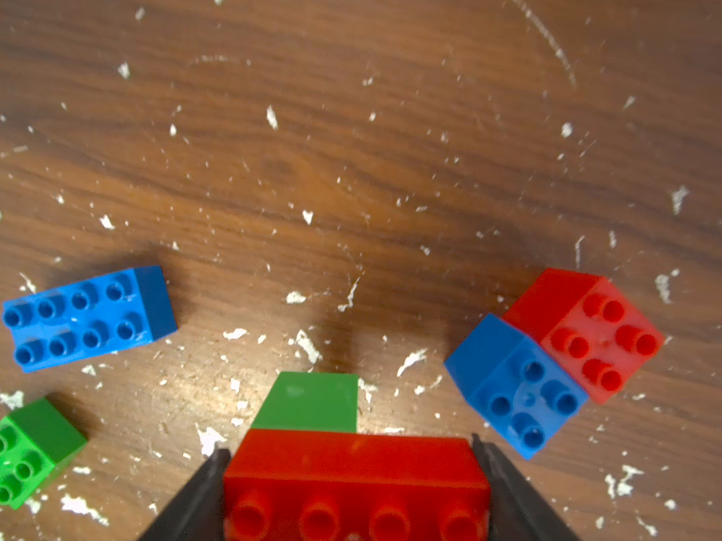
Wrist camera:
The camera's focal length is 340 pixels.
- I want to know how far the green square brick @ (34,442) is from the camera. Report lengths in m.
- It's 0.156 m away.
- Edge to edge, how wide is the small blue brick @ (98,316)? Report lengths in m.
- It measures about 0.031 m.
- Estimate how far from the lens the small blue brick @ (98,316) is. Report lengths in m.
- Maybe 0.148 m.
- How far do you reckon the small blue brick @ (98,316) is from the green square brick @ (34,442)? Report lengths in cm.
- About 6.6 cm, straight-line.
